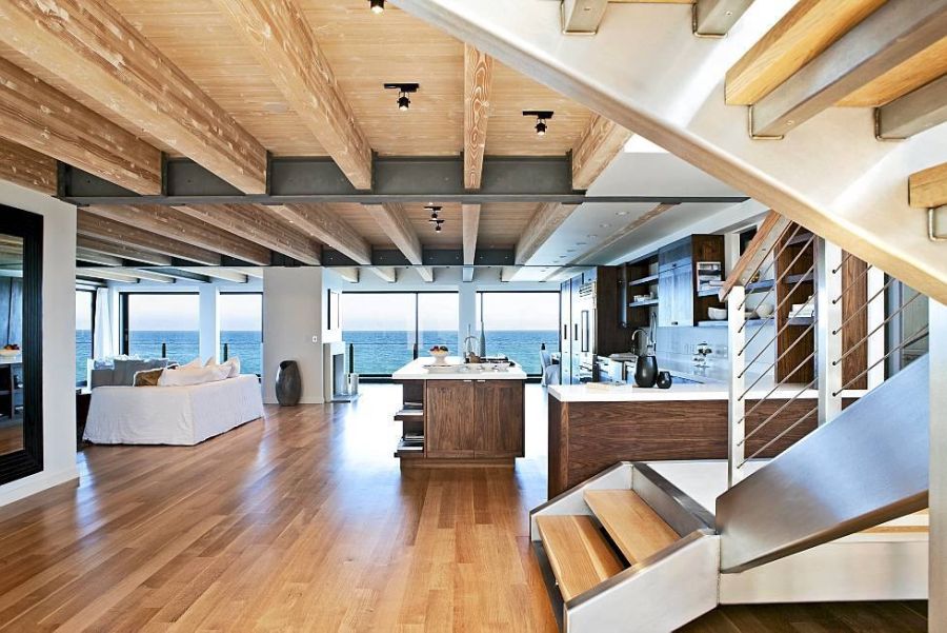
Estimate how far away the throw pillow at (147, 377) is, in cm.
704.7
